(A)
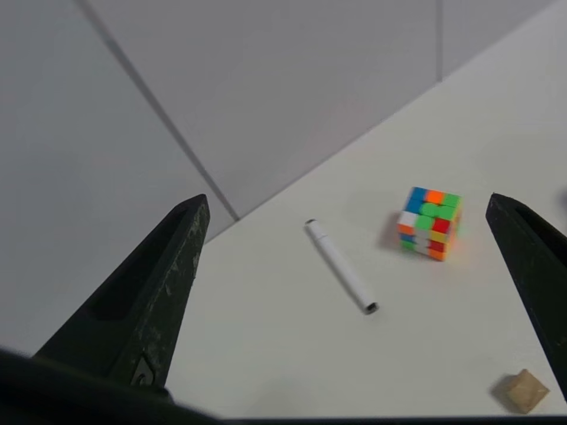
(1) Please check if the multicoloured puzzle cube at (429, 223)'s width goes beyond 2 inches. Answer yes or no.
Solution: Yes.
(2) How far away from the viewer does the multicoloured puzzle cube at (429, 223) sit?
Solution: Roughly 16 inches.
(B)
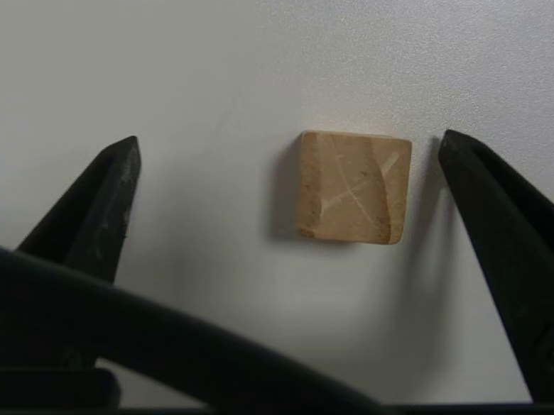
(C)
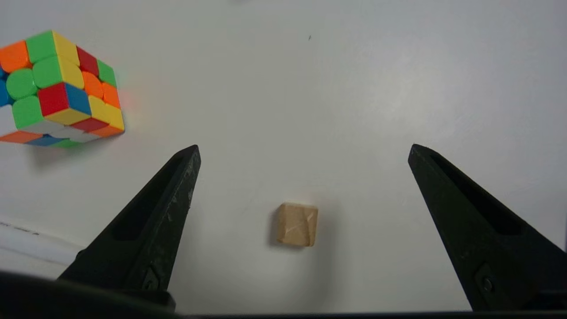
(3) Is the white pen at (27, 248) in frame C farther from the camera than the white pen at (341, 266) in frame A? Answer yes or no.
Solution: No.
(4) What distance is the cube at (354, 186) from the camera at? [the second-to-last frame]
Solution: Roughly 4 inches.
